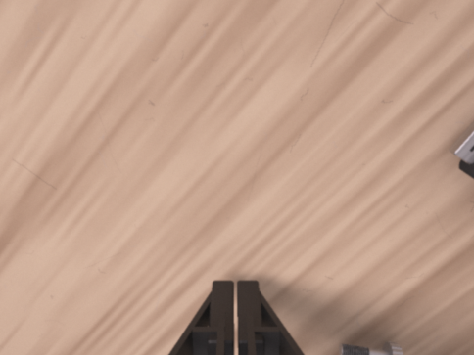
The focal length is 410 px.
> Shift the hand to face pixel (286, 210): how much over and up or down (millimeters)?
15 mm to the right and 25 mm up, then it's aligned.
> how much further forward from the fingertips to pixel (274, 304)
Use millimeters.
Around 7 mm forward.
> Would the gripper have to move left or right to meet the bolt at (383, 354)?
Looks like right.
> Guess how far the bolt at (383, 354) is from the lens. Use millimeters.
Approximately 136 mm.
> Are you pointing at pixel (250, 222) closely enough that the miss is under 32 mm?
yes
